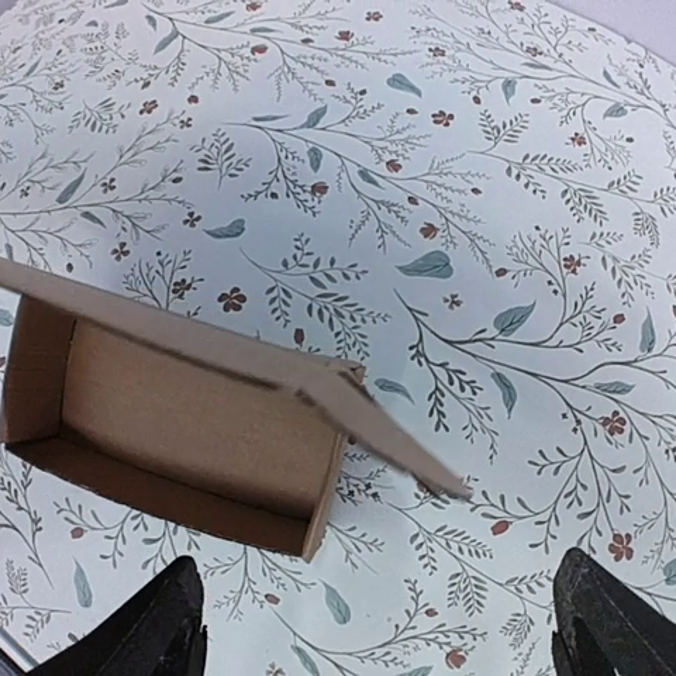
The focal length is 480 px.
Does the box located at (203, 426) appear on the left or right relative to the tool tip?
Left.
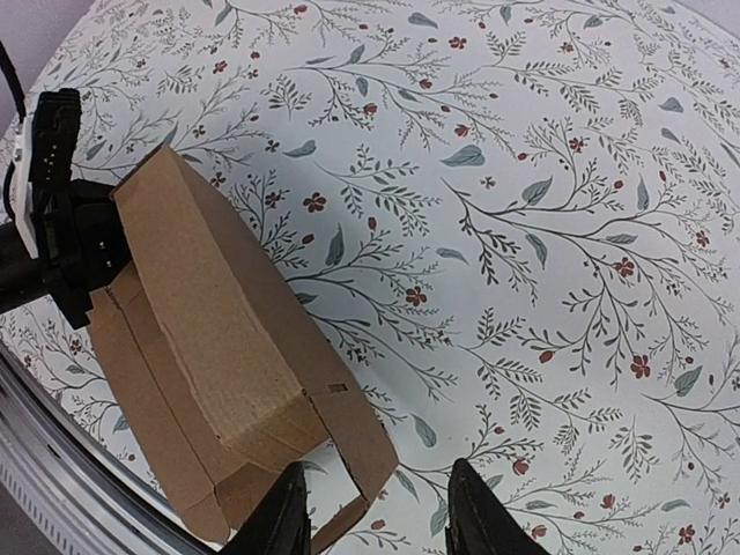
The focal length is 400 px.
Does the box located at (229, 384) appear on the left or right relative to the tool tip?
Left.
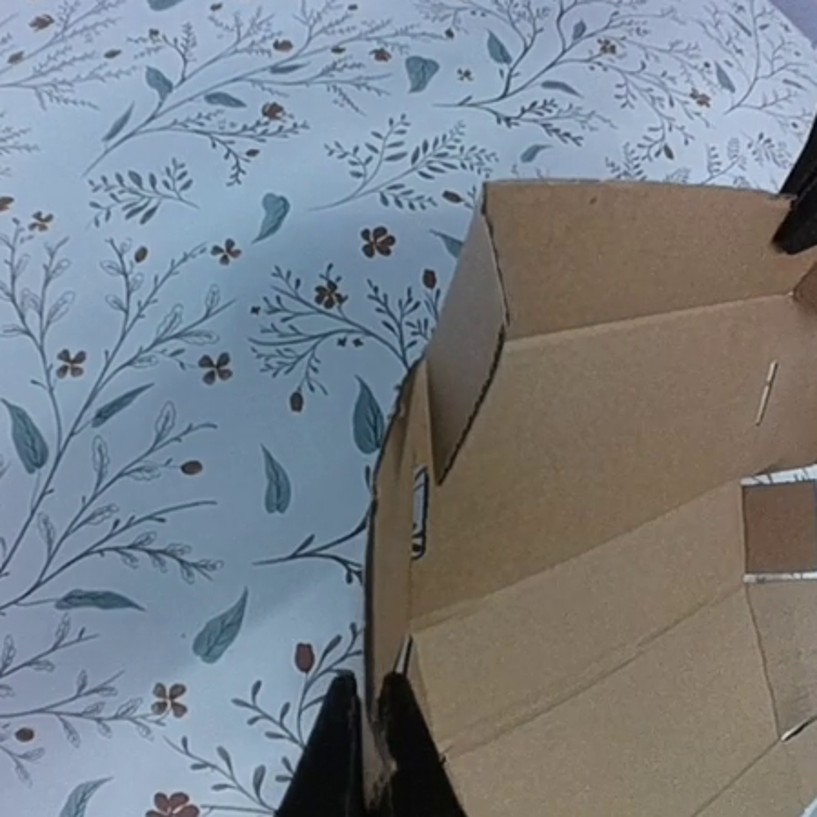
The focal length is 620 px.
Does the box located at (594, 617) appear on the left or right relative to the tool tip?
Right.
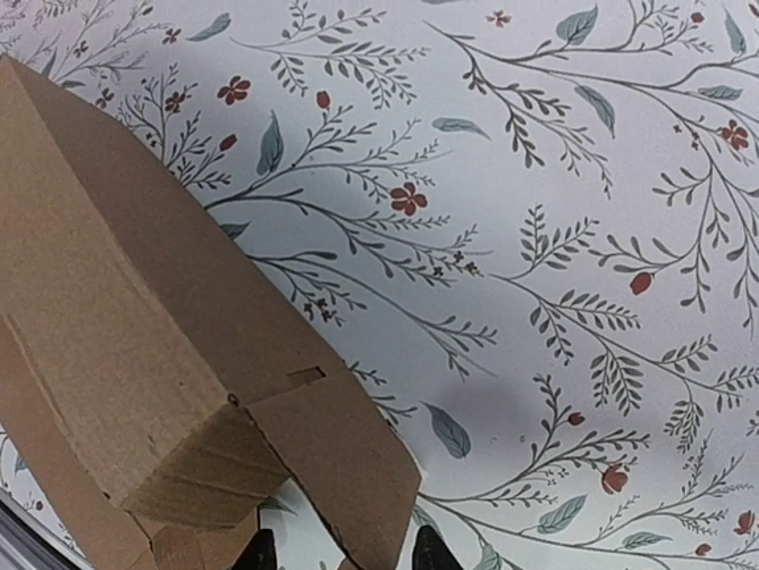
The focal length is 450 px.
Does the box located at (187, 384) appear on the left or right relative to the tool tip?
Left.
